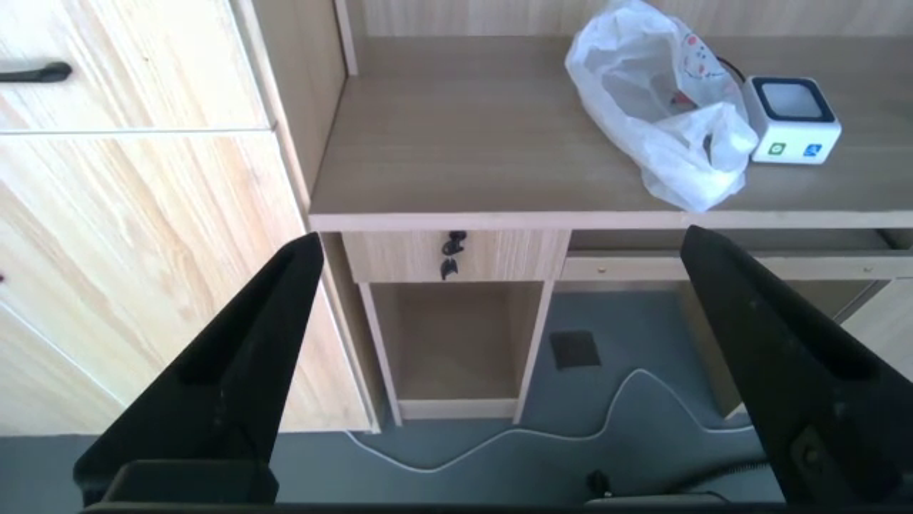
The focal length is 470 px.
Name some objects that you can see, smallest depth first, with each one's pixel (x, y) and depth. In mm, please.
1. light wood cabinet: [157, 64]; 408 mm
2. light wood cabinet: [117, 252]; 569 mm
3. white cube device: [793, 123]; 579 mm
4. light wood cabinet: [508, 254]; 619 mm
5. white plastic bag: [656, 90]; 651 mm
6. light wood cabinet: [43, 391]; 808 mm
7. light wood cabinet: [445, 350]; 1052 mm

